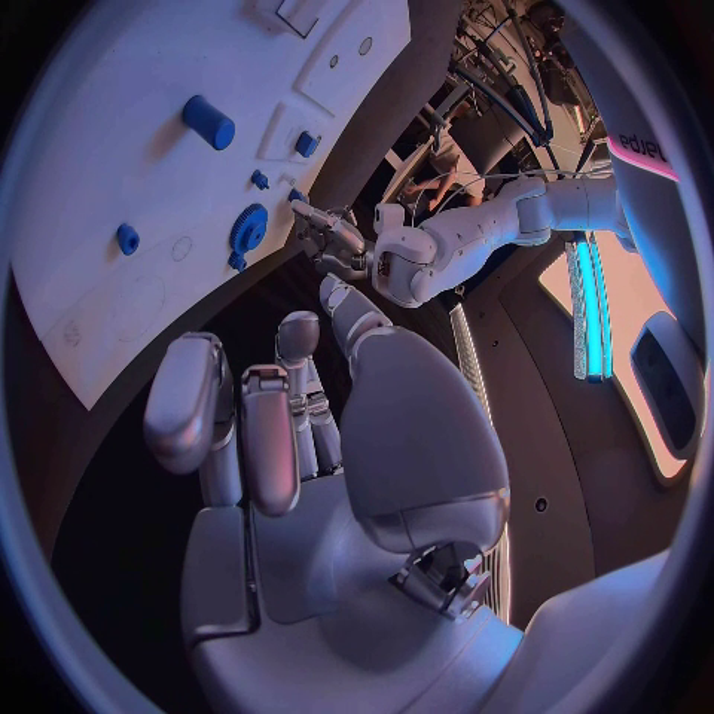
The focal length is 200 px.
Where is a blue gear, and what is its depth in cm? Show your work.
Pixel: (249, 229)
Opposite edges: (229, 260), (263, 207)
Apparent size = sqrt((263 - 229)^2 + (260 - 207)^2) = 63 px
Physical size: about 7.4 cm
Distance = focal length * physical size / apparent size = 200 * 7.4 / 63 = 23.5 cm
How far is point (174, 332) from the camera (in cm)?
21.1
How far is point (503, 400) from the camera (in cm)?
140.8
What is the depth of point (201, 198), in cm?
13.0
